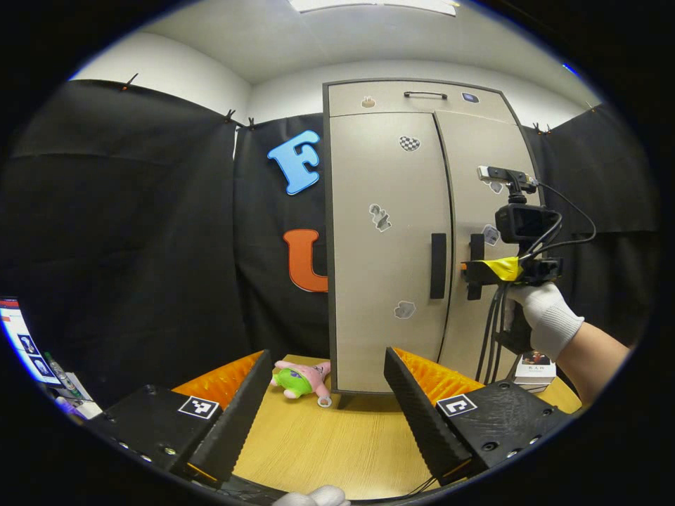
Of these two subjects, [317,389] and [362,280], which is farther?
[317,389]

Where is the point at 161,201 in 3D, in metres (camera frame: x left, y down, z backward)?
(0.624, -0.213, -0.601)

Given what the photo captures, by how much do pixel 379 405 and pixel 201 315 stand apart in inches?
29.65

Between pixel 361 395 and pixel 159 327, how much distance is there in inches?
27.90

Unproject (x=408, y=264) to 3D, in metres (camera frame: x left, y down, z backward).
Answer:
(-0.144, 0.026, -0.438)

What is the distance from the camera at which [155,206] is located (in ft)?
1.91

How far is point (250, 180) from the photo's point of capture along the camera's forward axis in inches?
38.07

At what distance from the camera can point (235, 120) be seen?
35.68 inches

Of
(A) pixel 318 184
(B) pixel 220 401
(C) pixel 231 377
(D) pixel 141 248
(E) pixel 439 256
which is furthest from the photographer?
(A) pixel 318 184

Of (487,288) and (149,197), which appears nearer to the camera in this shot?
(487,288)

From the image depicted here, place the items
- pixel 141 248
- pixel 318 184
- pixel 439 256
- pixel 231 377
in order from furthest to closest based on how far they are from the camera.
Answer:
pixel 318 184 > pixel 141 248 > pixel 439 256 > pixel 231 377

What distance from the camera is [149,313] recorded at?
1.759 ft

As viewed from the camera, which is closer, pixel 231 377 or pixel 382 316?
pixel 231 377

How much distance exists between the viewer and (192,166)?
0.71 m

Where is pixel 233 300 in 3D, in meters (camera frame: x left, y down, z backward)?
(0.460, 0.237, -0.897)

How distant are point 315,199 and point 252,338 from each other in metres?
0.82

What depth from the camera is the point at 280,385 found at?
62.5 centimetres

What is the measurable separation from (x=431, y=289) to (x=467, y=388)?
0.35 meters

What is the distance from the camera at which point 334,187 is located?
0.45 meters

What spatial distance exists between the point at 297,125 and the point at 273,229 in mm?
616

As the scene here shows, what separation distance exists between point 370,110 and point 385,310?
51.7 centimetres

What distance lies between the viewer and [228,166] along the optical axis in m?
0.89

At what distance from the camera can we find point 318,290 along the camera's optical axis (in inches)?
37.67
